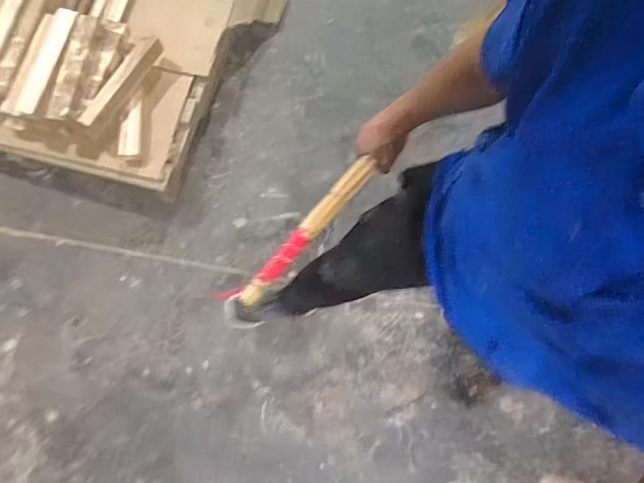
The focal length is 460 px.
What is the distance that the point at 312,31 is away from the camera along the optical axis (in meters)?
1.62

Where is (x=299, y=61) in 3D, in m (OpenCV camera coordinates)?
(-0.082, -0.652, 1.653)

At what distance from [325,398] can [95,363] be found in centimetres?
74.4

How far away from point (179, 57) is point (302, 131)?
513mm

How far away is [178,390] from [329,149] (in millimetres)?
954

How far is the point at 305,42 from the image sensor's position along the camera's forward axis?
1.63 metres

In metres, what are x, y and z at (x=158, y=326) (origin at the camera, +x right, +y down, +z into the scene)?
(-0.535, 0.277, 1.498)

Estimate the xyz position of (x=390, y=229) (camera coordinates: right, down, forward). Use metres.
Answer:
(0.120, -0.021, 0.819)

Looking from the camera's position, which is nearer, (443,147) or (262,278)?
(262,278)

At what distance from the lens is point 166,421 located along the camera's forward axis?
1.45 meters

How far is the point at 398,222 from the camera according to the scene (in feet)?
2.65

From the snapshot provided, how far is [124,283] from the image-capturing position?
150.9 cm

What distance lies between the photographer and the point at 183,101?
1.51 metres

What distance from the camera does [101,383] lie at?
1.45 m

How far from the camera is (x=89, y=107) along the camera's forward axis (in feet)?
4.49

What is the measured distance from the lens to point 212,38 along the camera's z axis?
1695 millimetres

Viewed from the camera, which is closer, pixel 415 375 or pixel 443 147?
pixel 415 375

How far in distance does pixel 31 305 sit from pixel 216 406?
71.8 centimetres

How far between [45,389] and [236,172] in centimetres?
92.2

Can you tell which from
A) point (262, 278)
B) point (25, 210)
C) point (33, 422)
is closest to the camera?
point (262, 278)

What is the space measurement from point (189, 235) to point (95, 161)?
1.248 ft

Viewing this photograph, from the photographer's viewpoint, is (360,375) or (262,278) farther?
(360,375)

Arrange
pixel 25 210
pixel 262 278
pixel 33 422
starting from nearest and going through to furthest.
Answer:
pixel 262 278, pixel 33 422, pixel 25 210
